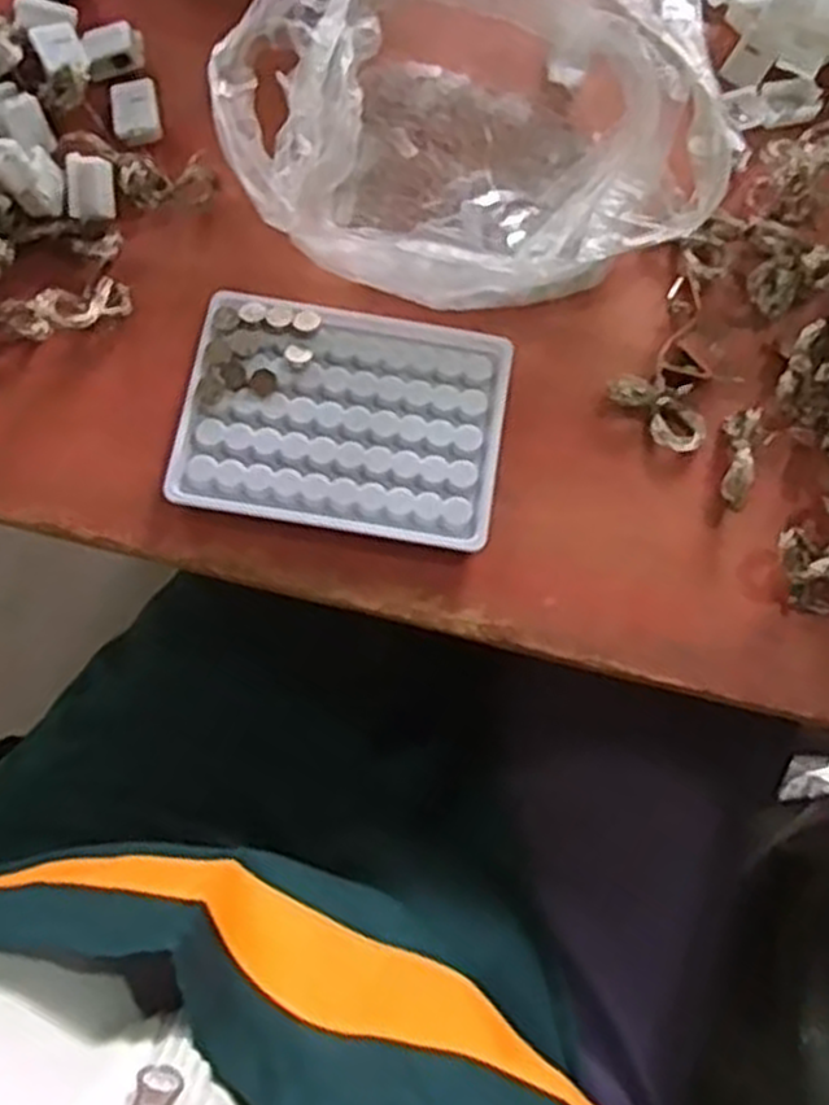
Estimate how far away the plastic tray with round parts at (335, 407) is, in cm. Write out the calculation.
Edges: (185, 396), (501, 449)
Actual size ≈ 13.3 cm
Size in the image = √((501 - 185)² + (449 - 396)²) = 320 px
Focal length ≈ 1020 px
Depth = focal length · actual size / size in the image = 1020 · 13.3 / 320 = 42.4 cm
